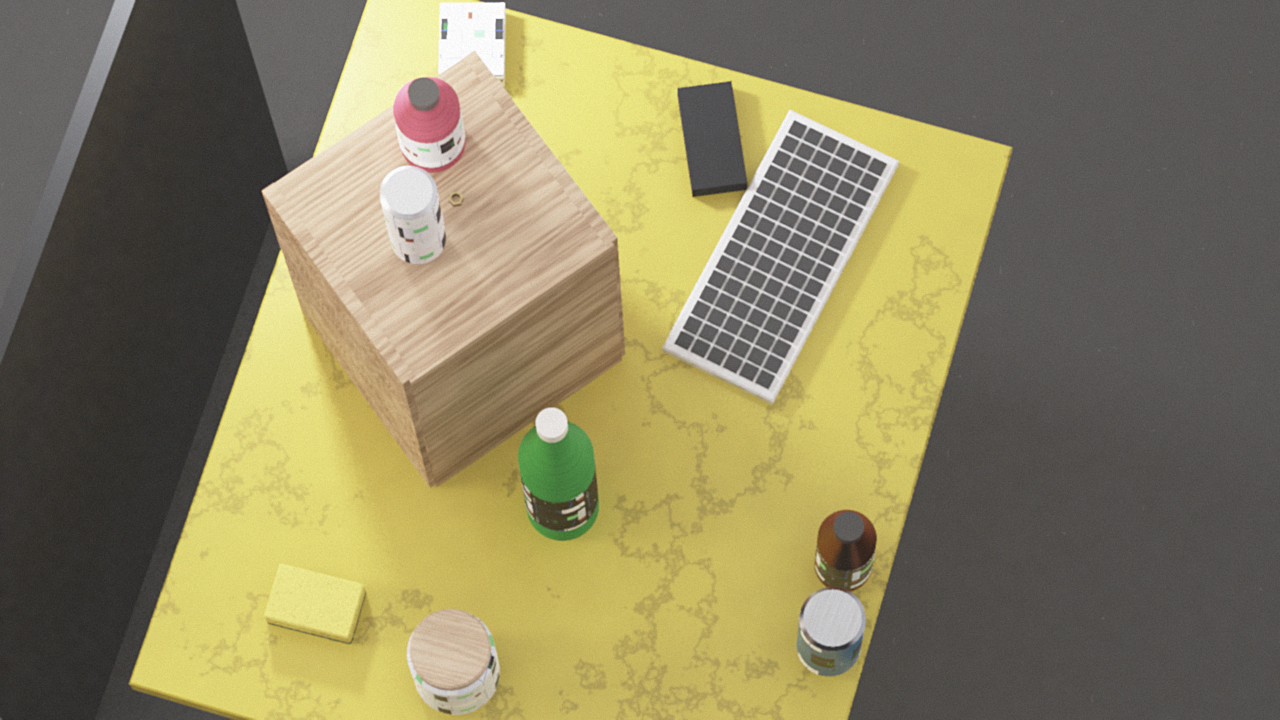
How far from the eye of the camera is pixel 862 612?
3.673 meters

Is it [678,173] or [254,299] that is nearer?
[678,173]

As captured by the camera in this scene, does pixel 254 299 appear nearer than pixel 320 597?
No

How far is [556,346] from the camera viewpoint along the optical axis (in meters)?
3.694

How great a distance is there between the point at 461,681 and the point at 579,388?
1.227 feet

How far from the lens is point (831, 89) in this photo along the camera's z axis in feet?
15.805

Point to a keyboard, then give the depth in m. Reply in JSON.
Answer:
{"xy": [780, 257], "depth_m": 3.901}

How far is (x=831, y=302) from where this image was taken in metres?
3.899

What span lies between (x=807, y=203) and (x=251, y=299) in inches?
42.14

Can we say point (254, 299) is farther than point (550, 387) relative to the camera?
Yes

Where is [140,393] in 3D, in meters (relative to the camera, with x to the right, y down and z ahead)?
(-0.587, 0.039, 4.337)

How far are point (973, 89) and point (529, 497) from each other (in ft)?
4.341

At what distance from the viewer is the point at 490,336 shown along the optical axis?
353.1 cm

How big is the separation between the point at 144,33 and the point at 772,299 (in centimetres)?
72.2

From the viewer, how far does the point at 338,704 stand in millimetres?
3777

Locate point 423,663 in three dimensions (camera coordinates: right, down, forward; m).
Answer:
(-0.215, 0.302, 3.669)

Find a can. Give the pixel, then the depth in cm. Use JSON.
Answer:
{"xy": [830, 631], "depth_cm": 366.6}

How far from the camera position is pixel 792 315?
12.723 ft

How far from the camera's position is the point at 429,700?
3.736 meters
